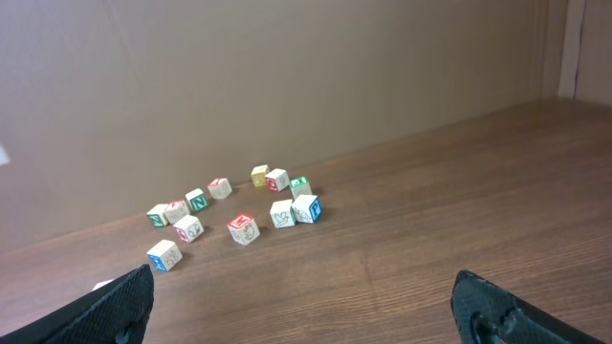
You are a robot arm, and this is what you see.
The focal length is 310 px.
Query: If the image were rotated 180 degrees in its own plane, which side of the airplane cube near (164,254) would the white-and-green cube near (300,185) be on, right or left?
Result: left
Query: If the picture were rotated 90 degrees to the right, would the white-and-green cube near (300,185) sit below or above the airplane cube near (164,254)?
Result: below
